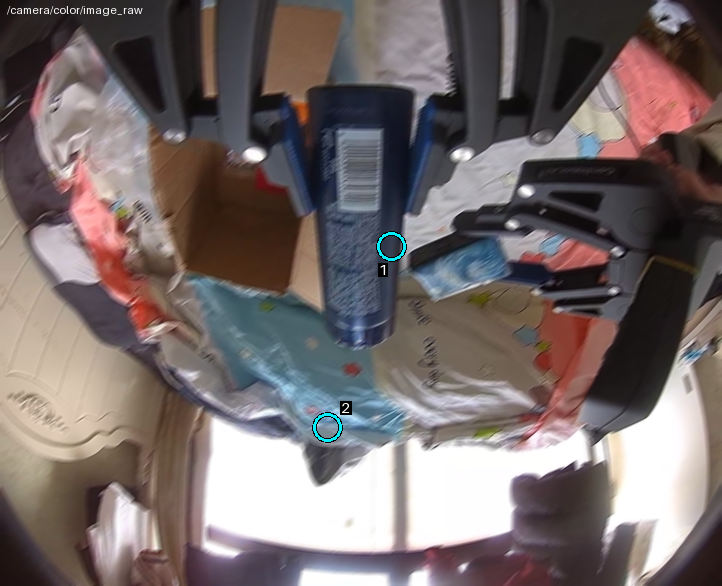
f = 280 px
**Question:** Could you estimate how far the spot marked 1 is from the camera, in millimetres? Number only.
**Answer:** 118

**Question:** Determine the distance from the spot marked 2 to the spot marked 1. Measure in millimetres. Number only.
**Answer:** 594

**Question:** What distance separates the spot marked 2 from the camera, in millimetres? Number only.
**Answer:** 578

